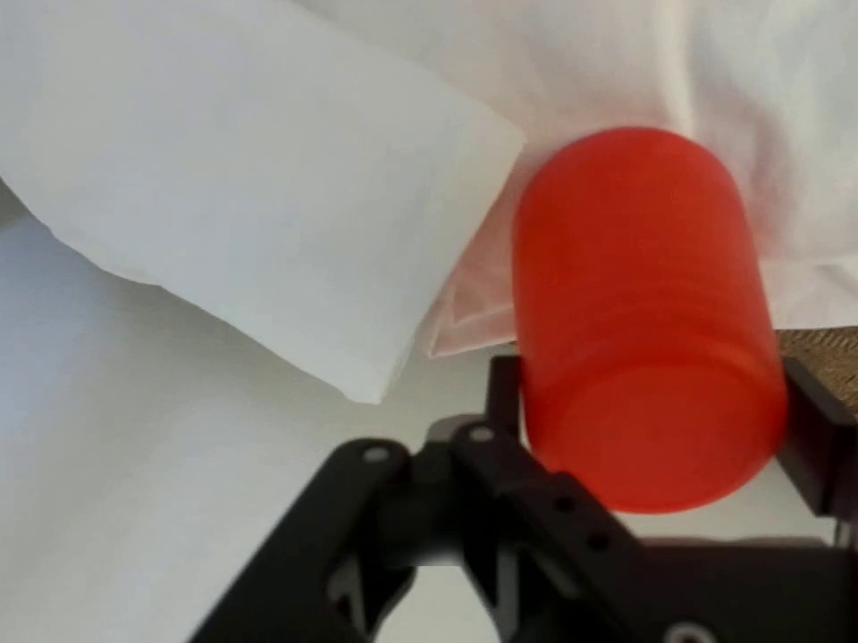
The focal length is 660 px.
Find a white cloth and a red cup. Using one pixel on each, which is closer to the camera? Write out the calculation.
White cloth: at (262, 168), depth ≈ 16.5 cm
Red cup: at (647, 342), depth ≈ 14.1 cm
Compare the depths: 14.1 < 16.5
Closer: red cup
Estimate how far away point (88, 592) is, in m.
0.255
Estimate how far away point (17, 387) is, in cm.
28.0
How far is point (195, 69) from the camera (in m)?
0.154
